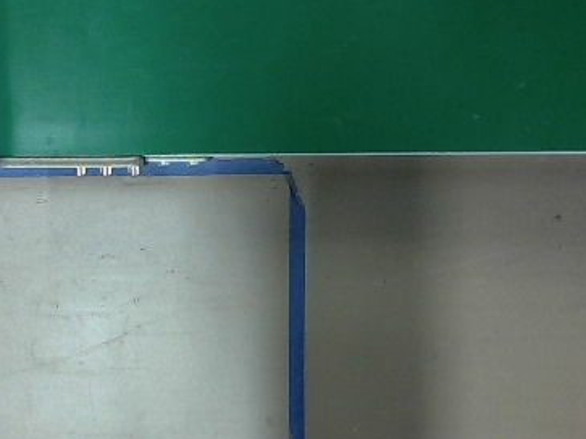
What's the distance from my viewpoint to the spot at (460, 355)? 48.4 centimeters.
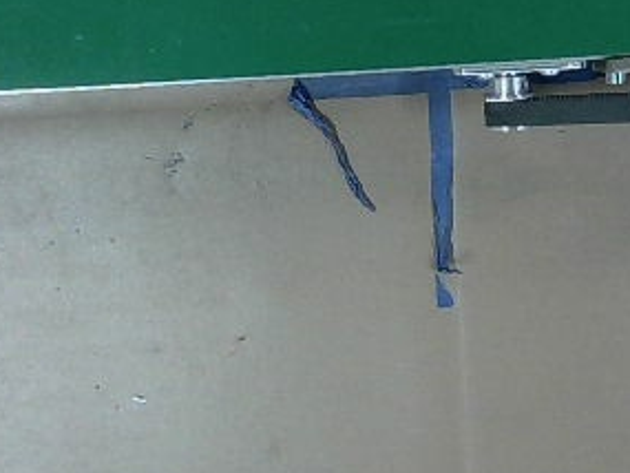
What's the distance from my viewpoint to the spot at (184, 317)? 47.2 centimeters.
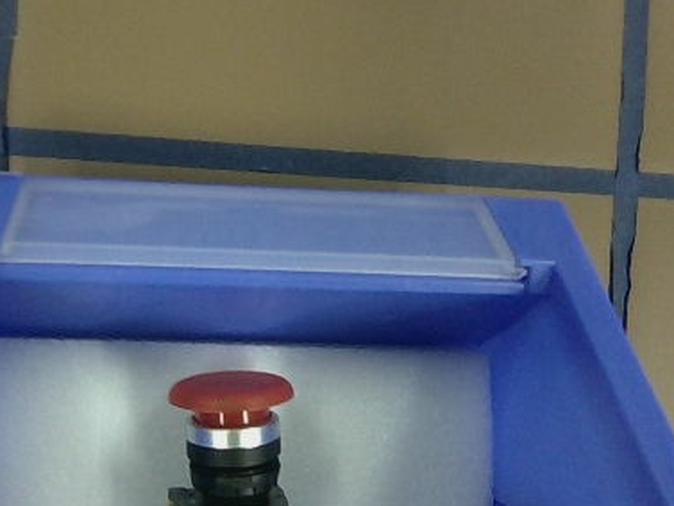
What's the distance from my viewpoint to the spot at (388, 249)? 25.4 centimeters.
